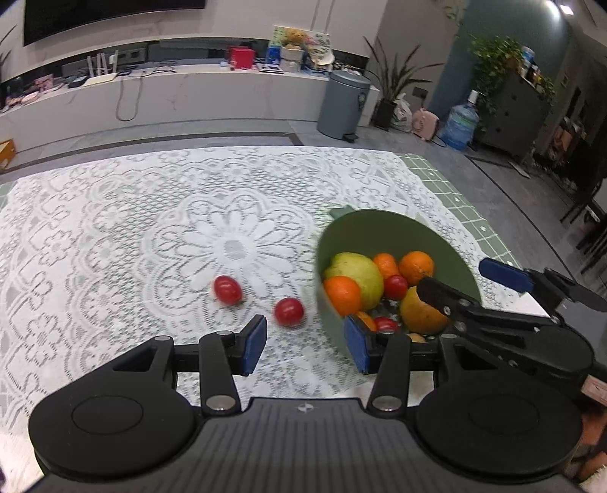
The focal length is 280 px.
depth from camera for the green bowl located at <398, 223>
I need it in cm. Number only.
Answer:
34.2
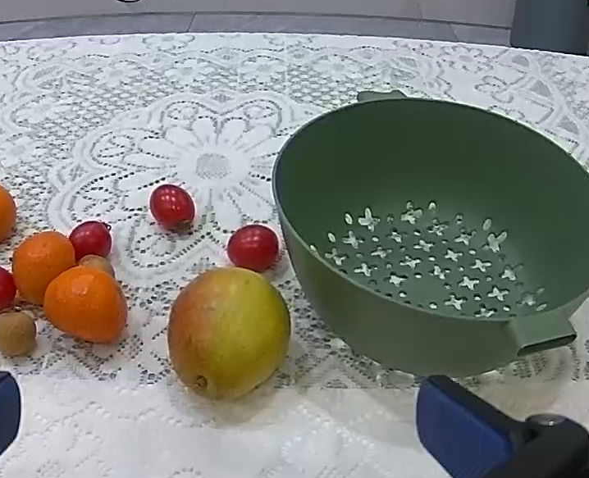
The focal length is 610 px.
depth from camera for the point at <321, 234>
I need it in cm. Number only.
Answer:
39.9
